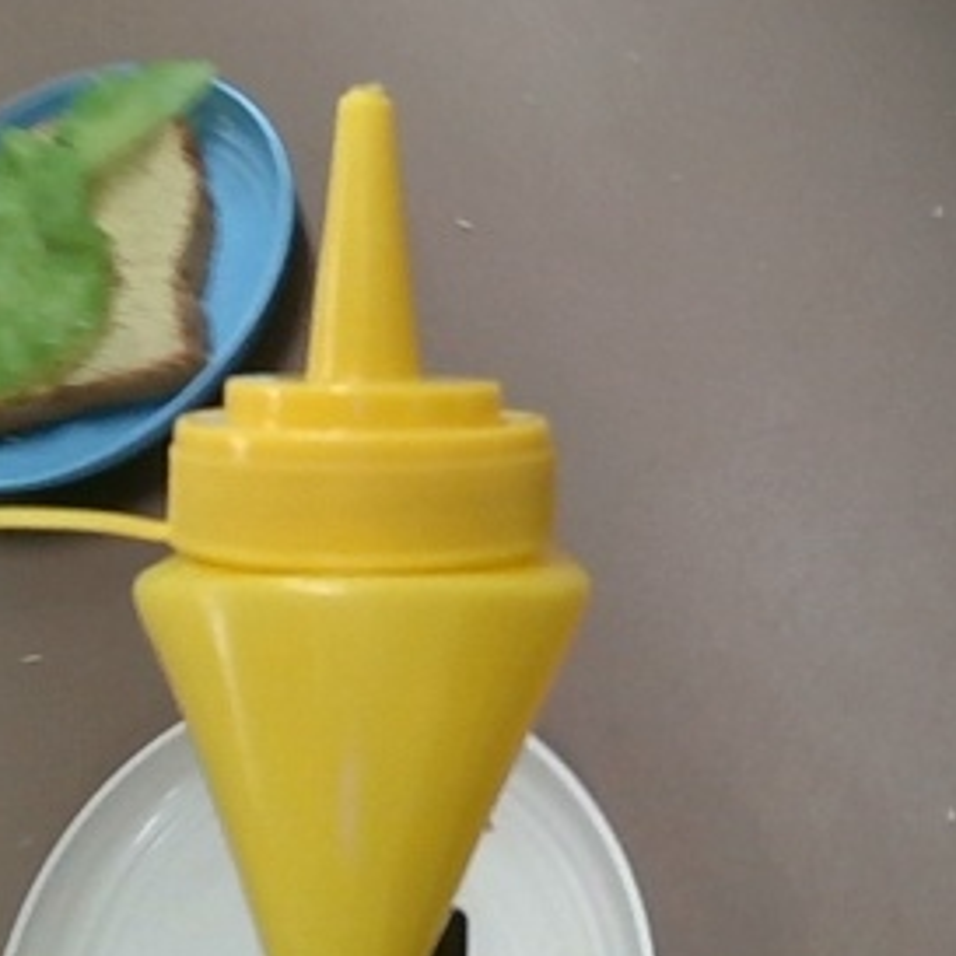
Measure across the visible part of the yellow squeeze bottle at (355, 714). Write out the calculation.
Physical span ≈ 3.4 cm
Edges: (162, 660), (512, 758)
Span in the image = sqrt((512 - 162)^2 + (758 - 660)^2) = 363 px
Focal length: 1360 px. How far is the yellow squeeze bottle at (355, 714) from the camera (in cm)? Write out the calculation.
Depth = focal length * physical span / span in the image = 1360 * 3.4 / 363 = 12.7 cm
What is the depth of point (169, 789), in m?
0.422
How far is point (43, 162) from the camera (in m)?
0.547
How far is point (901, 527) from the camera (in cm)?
40.7
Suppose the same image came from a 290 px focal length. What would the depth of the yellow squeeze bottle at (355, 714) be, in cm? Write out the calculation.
Depth = focal length * physical span / span in the image = 290 * 3.4 / 363 = 2.7 cm
